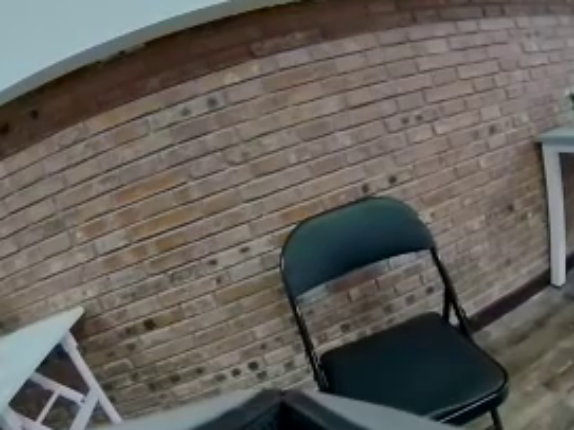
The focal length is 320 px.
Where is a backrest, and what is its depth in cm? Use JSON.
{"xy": [337, 242], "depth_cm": 88.7}
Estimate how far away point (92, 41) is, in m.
0.691
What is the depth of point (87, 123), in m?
0.850
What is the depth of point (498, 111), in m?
1.132
